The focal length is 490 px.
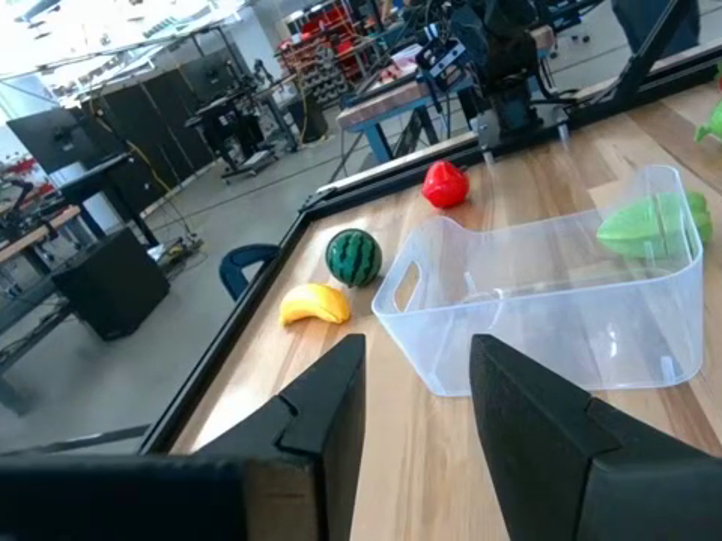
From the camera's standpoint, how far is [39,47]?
4668 millimetres

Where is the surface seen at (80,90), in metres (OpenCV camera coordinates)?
(-2.717, -1.743, 4.818)

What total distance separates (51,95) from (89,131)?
139.4cm

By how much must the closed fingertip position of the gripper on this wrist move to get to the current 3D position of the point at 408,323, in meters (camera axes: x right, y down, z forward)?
(0.016, 0.014, 0.204)

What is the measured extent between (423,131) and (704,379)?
221.0 centimetres

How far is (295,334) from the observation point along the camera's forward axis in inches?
20.56

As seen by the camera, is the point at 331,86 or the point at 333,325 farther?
the point at 331,86

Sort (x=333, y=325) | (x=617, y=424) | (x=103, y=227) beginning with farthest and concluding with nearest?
(x=103, y=227)
(x=333, y=325)
(x=617, y=424)

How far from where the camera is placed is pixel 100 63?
15.877ft

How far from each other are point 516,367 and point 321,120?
532.9 cm

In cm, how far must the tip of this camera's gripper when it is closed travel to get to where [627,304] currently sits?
19.7

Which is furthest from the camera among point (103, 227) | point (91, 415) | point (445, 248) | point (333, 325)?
point (103, 227)

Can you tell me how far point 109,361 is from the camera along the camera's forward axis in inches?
120.24

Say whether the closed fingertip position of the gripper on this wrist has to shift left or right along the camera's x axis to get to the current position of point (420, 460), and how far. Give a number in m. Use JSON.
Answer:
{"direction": "right", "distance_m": 0.023}

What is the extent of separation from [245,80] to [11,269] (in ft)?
9.161

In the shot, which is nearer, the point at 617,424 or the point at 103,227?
the point at 617,424

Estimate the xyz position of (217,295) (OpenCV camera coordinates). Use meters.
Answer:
(-0.934, 0.162, 3.220)

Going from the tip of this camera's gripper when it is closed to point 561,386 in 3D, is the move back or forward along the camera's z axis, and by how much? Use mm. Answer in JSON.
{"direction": "back", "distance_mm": 31}

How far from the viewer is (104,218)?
395.8cm

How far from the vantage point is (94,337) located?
140.05 inches

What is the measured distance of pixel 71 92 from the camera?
188.70 inches

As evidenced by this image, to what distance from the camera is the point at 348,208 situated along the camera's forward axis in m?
0.800

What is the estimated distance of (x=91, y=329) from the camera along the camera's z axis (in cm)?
363.1

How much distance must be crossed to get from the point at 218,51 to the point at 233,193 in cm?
145.8

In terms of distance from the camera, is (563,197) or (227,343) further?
(227,343)

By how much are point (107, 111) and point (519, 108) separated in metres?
4.755

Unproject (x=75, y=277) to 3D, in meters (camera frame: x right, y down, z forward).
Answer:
(-1.745, 0.042, 3.045)
